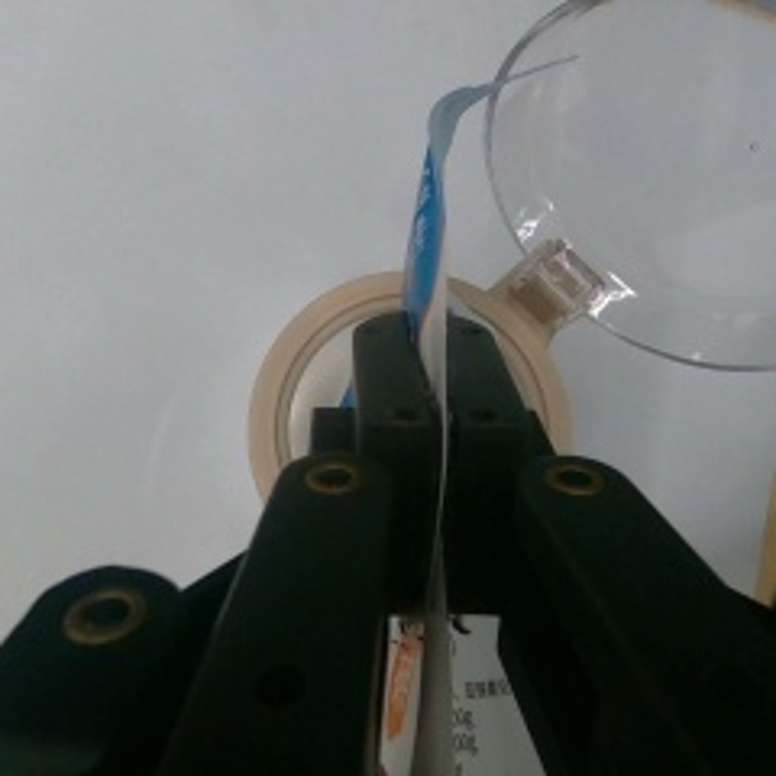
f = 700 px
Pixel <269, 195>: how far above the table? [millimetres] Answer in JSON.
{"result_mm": 0}
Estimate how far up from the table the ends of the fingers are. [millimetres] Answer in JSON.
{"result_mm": 152}
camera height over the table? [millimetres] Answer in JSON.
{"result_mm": 260}
